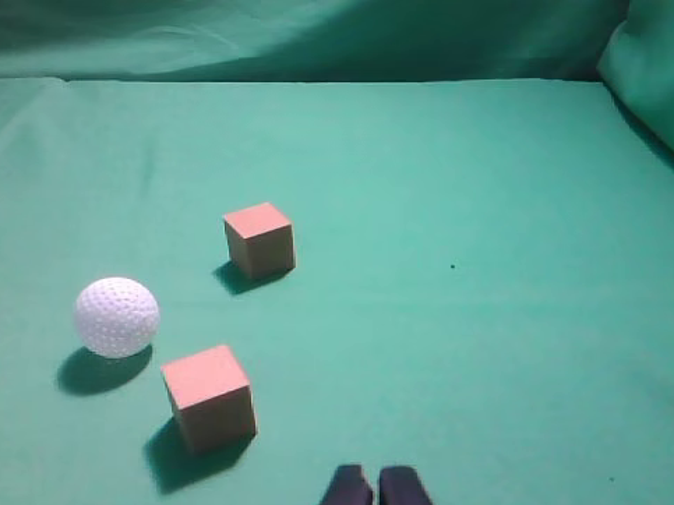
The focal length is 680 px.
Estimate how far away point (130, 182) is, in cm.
50.2
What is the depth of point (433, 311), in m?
0.38
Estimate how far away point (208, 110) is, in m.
0.61
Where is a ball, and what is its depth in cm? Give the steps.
Pixel: (116, 315)
Edge pixels: (117, 276), (117, 359)
Size in the image = 359 - 276 = 83 px
True size: about 4.0 cm
Distance = focal length * true size / size in the image = 680 * 4.0 / 83 = 32.8 cm
